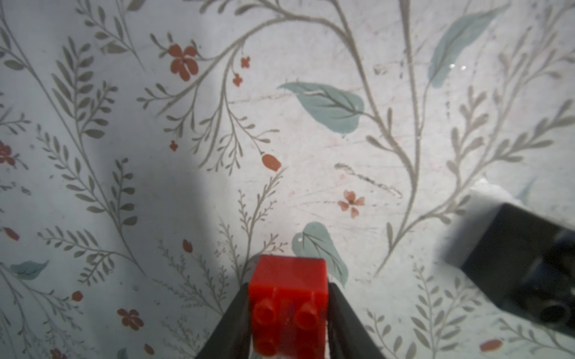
> How big is the gap between the gripper tips and the red lego brick at (288, 298)? Answer in a sentence.
That's about 1.6cm.
